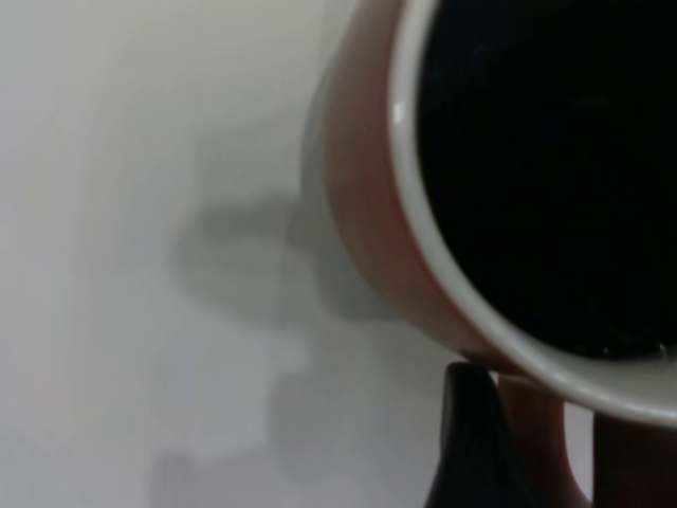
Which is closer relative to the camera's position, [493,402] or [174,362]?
[493,402]

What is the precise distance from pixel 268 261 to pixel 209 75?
55mm

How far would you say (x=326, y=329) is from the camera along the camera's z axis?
0.625 ft

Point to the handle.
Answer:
(533, 439)

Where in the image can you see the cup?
[366, 211]

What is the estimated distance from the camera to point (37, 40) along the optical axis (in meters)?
0.180

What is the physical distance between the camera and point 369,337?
0.626 ft

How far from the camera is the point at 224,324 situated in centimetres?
19.0

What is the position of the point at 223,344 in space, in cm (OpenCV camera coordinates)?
(-3.6, 2.4, 19.0)

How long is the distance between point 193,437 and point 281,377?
3.2 centimetres

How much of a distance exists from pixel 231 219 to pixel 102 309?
0.149ft

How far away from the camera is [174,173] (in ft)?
0.606

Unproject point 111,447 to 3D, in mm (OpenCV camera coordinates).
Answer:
(-69, 55, 193)

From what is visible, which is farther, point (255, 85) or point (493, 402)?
point (255, 85)

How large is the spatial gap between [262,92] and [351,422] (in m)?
0.100

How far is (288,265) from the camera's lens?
0.617 ft

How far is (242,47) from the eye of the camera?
18.1 cm

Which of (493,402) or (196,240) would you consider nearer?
(493,402)

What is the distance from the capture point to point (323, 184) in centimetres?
18.6
